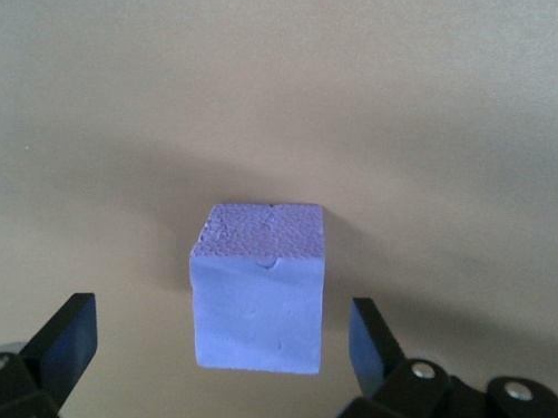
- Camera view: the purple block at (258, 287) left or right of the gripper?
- right
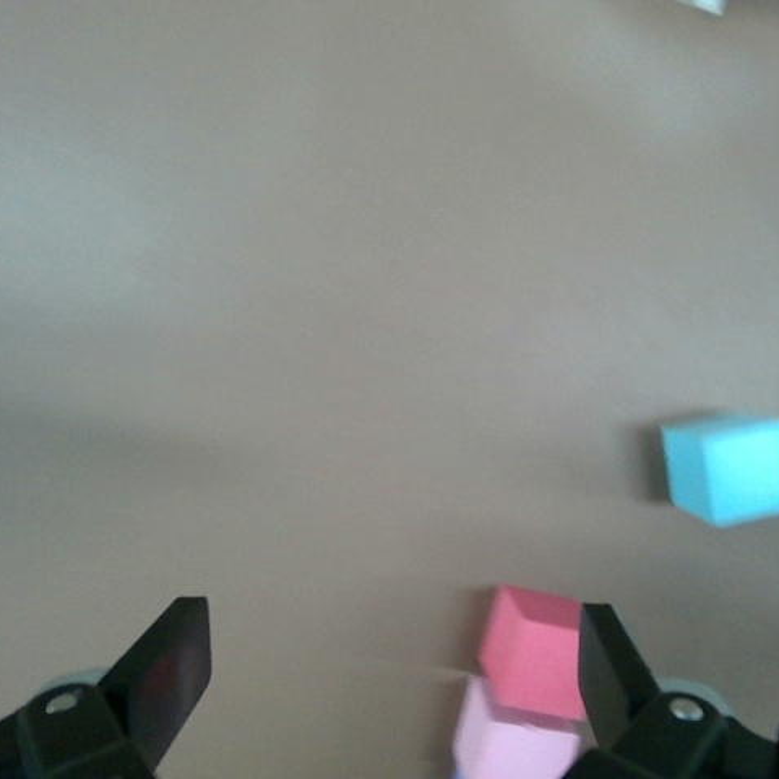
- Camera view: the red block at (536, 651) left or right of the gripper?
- right
